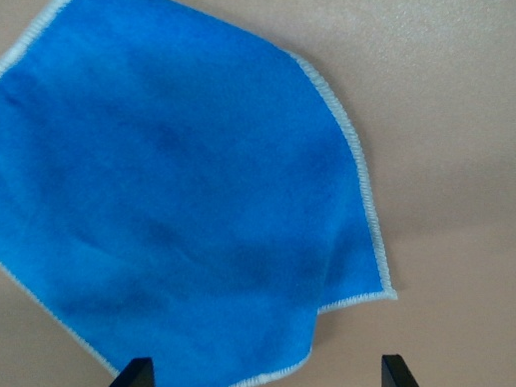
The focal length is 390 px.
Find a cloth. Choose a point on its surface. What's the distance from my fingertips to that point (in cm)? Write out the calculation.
Where the fingertips would meet: at (269, 361), depth: about 16.4 cm
Cloth: at (171, 186), depth: about 22.3 cm
Forward = object depth - fingertip depth = 22.3 - 16.4 = 5.9 cm
Right of the fingertips: about -6.1 cm
Down from the fingertips: about -7.9 cm
Total distance = sqrt(forward^2 + right^2 + down^2) = sqrt(5.9^2 + (-6.1)^2 + (-7.9)^2) = 11.6 cm
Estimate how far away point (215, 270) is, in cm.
24.4
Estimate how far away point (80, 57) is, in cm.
19.5
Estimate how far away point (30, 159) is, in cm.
21.8
